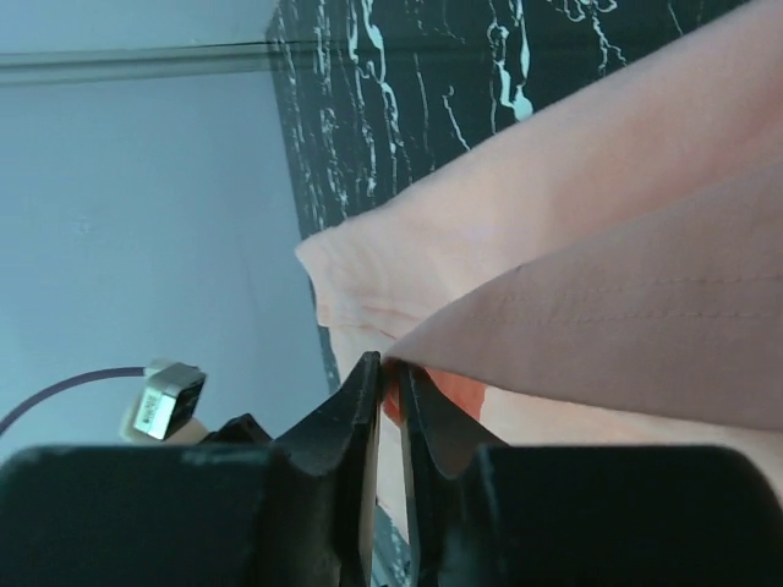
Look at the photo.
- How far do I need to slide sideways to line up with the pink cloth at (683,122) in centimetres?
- It's 8.1 cm to the right.
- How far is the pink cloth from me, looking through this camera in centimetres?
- The depth is 13.0 cm.
